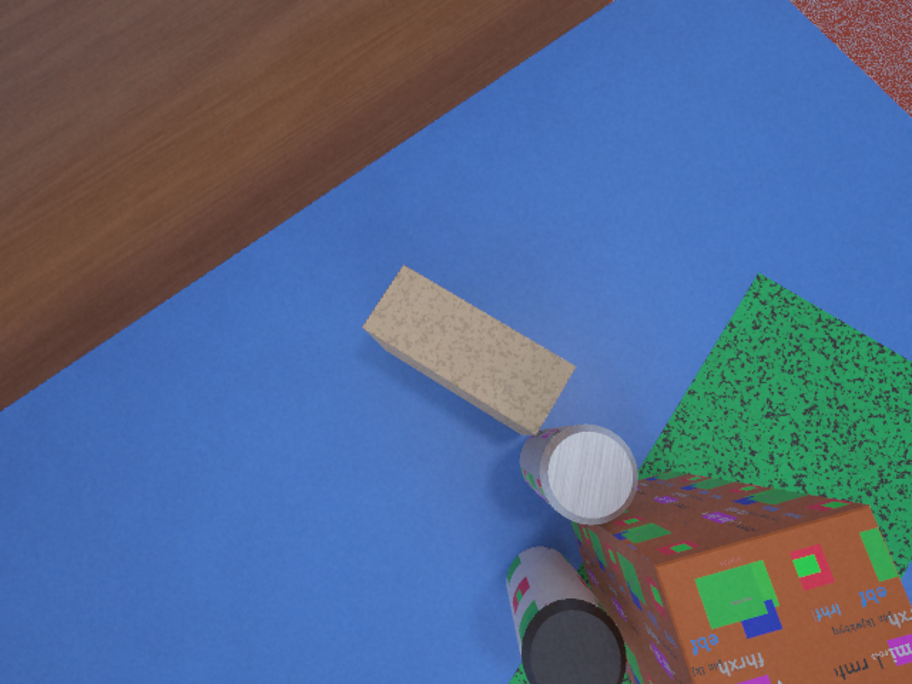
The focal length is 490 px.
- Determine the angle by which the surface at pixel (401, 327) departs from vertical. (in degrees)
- ~90 degrees
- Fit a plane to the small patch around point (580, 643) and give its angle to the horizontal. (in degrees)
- ~0 degrees
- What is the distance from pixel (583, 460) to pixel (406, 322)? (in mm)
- ~140mm
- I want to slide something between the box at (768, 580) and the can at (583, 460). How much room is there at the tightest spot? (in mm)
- ~4mm
